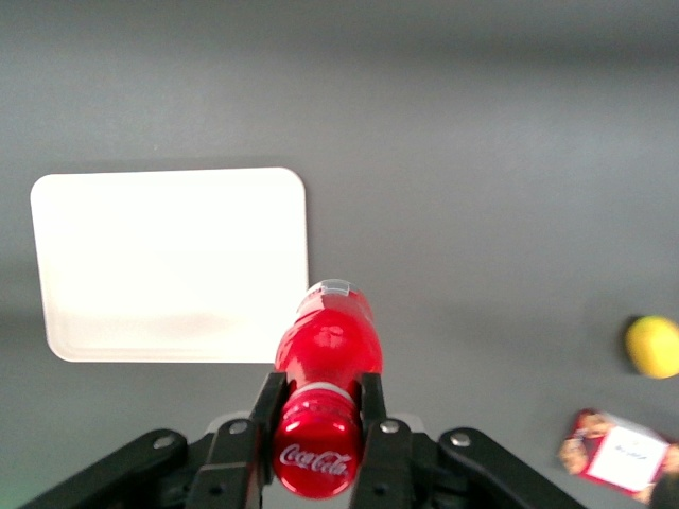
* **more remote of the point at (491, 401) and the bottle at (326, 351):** the point at (491, 401)
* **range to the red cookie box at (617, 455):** 520 mm
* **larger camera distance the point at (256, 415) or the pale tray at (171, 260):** the pale tray at (171, 260)
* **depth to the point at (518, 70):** 496 mm
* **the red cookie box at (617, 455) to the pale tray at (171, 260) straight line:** 633 mm
